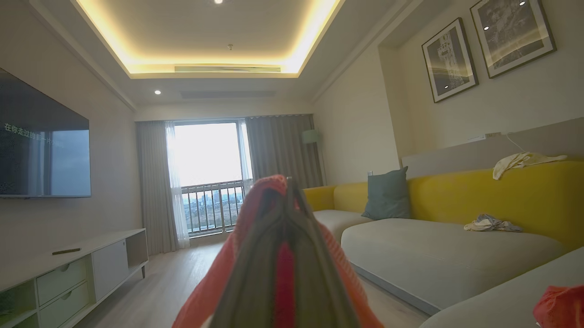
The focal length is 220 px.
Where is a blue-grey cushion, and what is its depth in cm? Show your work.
Position in the image: (387, 193)
Opposite edges: (367, 194), (408, 192)
Size in pixels = √((408 - 367)² + (194 - 192)²) = 41 px
Actual size ≈ 36.4 cm
Depth = focal length × actual size / size in pixels = 220 × 36.4 / 41 = 195.3 cm
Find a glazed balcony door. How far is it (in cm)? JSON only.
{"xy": [208, 154], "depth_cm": 353.7}
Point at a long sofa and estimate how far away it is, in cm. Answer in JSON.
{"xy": [456, 255], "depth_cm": 91.2}
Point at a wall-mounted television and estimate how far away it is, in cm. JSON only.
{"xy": [43, 151], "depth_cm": 133.5}
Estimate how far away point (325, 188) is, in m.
2.970
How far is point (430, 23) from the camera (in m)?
2.116
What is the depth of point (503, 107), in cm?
161.6
